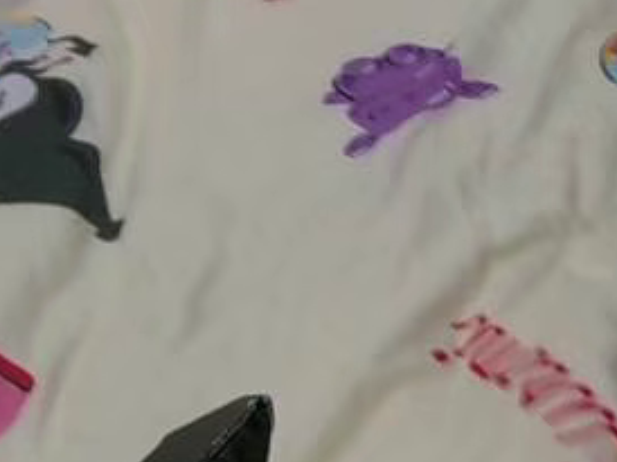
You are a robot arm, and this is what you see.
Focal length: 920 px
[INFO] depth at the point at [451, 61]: 54.1 cm.
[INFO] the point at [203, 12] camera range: 71.3 cm.
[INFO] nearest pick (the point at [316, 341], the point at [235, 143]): The point at [316, 341].
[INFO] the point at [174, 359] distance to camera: 41.5 cm.
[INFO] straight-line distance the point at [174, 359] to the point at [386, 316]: 9.8 cm.
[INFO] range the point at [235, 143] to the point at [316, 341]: 19.9 cm.
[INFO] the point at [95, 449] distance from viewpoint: 38.6 cm.
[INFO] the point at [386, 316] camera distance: 38.3 cm.
